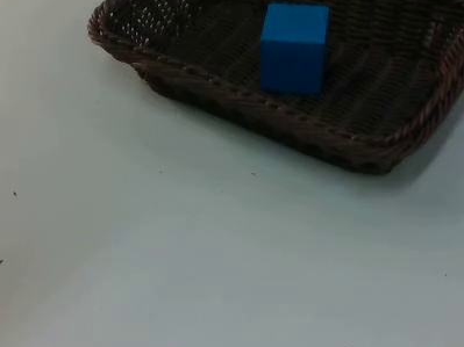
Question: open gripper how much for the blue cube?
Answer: 0.051 metres.

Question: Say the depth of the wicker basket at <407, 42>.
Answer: 0.592 metres.

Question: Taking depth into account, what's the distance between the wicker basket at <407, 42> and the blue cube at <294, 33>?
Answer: 0.109 metres.

